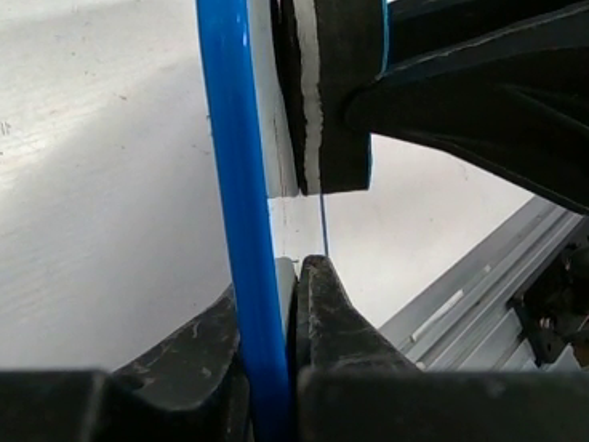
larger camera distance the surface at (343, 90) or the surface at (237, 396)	the surface at (343, 90)
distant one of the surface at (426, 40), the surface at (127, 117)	the surface at (127, 117)
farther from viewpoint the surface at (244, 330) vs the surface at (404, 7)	the surface at (404, 7)
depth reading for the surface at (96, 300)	31.7 cm
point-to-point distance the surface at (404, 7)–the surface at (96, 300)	22.7 cm
